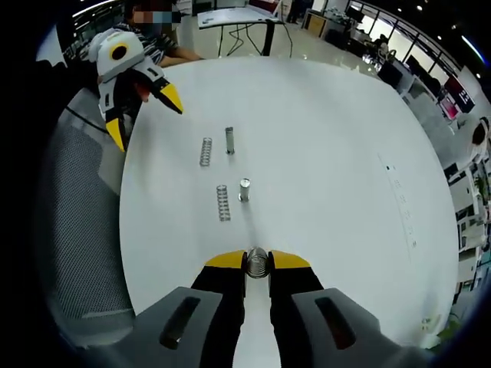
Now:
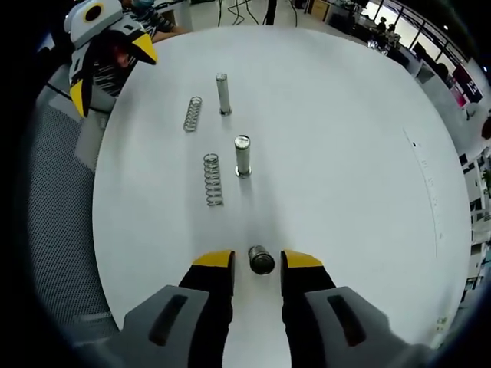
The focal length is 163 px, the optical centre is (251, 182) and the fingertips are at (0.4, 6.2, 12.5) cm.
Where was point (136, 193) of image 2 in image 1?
[162, 211]
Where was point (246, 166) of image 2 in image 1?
[246, 195]
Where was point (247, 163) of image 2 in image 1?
[247, 194]
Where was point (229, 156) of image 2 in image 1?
[234, 186]
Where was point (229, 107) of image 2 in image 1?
[233, 149]
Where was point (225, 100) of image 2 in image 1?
[231, 144]
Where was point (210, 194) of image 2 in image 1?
[222, 213]
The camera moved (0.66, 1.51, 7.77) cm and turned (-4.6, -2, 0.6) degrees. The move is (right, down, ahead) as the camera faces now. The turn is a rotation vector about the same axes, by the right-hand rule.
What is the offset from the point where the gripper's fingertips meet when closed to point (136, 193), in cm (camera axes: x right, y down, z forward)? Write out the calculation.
In image 1: (162, 211)
Lens distortion: too large to triangulate
Depth by eye ≈ 15.8 cm
Right of the camera ≈ -13.6 cm
Down from the camera ≈ 1.3 cm
Offset = (right, down, depth) - fingertips = (-13.6, 1.3, 15.8) - (0.4, 6.2, 12.5) = (-14.0, -4.9, 3.3) cm
If I closed now, would that point be between the fingertips? no
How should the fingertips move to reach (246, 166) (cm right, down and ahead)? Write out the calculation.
In image 1: (246, 195)
Lens distortion: small
Corrected for the turn = (246, 195) rotated by (4.6, 2, -0.6) degrees = (252, 182)
Shift in y = 182 - 166 = 16 px
Pixels from centre = 182 - 182 = 0 px
Depth = (focal length * move down - pixels from centre * move ahead) / shift = (163 * 1.51 - 0 * 7.77) / 16 = (246.13 - 0) / 16 = 246.13 / 16 = 15.4 cm
Right of the camera = (x - centre x) * depth / focal length = (246 - 251) * 15.4 / 163 = -0.5 cm
Down from the camera = (y - centre y) * depth / focal length = (166 - 182) * 15.4 / 163 = -1.5 cm
Offset = (right, down, depth) - fingertips = (-0.5, -1.5, 15.4) - (0.4, 6.2, 12.5) = (-0.9, -7.7, 2.9) cm
If I closed now, would that point be between the fingertips? no
